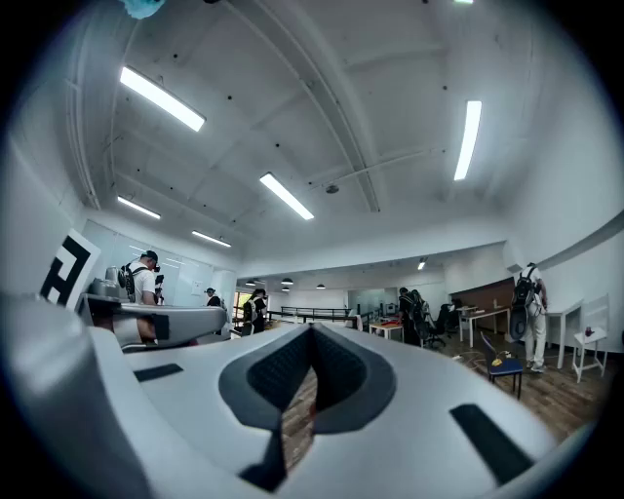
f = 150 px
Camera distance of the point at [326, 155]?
236.2 centimeters
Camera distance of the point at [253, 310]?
255.2 centimeters
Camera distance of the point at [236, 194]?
340.4 centimeters
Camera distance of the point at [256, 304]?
266.0 centimeters
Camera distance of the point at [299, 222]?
460.5 centimeters
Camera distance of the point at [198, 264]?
442.9 centimeters
